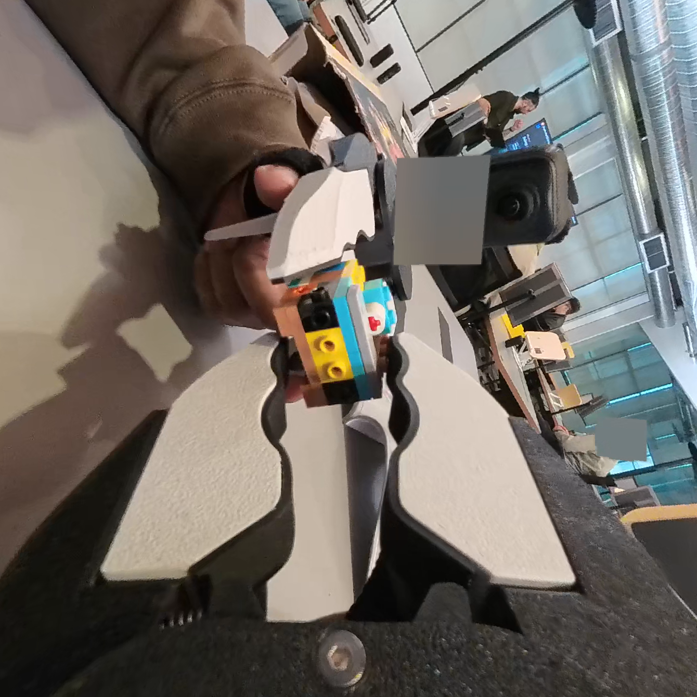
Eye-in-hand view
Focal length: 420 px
<question>Which is farther away in this picture, the build at (x=330, y=347) or the cardboard box at (x=330, y=50)?</question>
<answer>cardboard box</answer>
<question>What's the camera depth reading for the surface at (x=543, y=133), in inches? Round it. Leave out the unit.</question>
<answer>200</answer>
<question>Distance of the surface at (x=236, y=289) from camera < 4 inches? Reply YES or NO.</question>
<answer>NO</answer>
